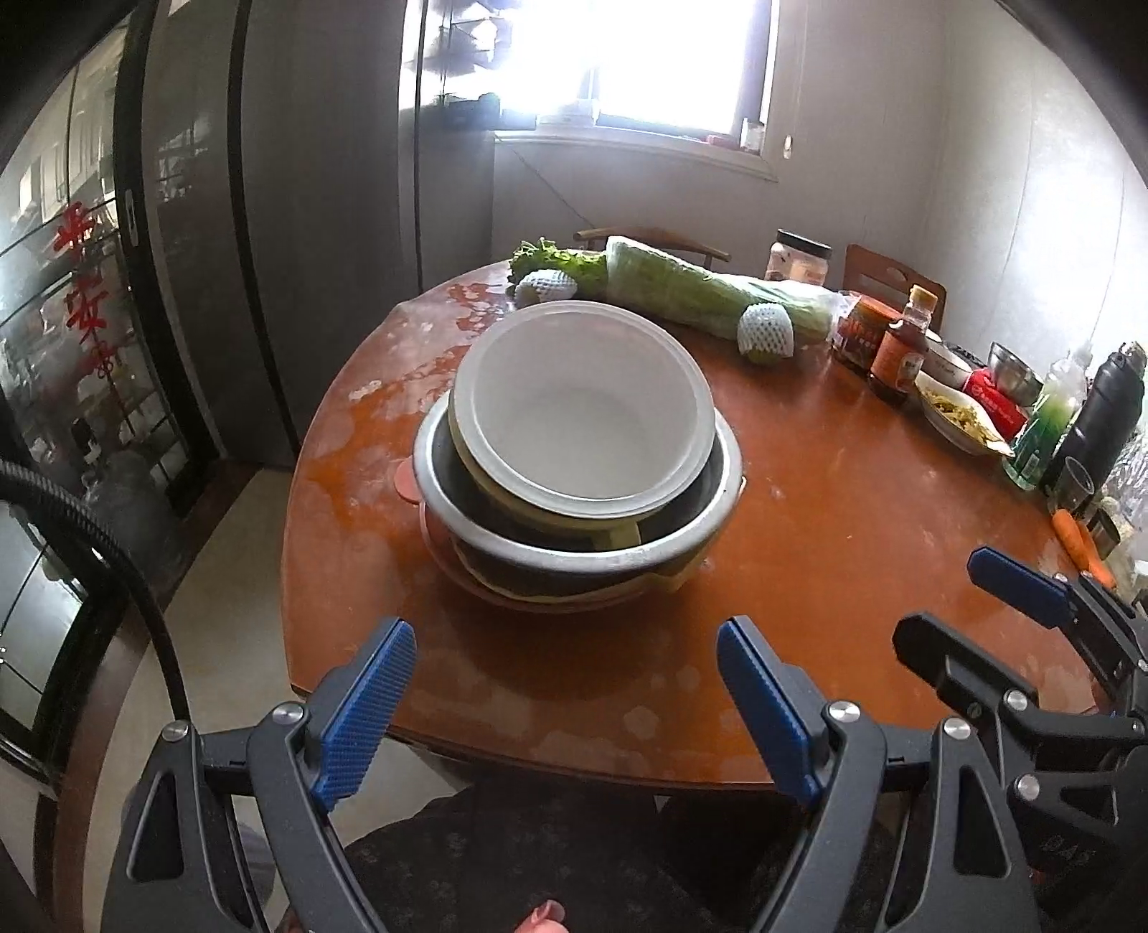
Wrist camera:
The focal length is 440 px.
For the white bowl at [583, 410], the width is 0.109 metres.
The range from the camera to the steel bowl at [675, 530] is 0.168 metres.
Of the pair the white bowl at [583, 410] and the sauce bottle at [902, 351], the one farther out is the sauce bottle.
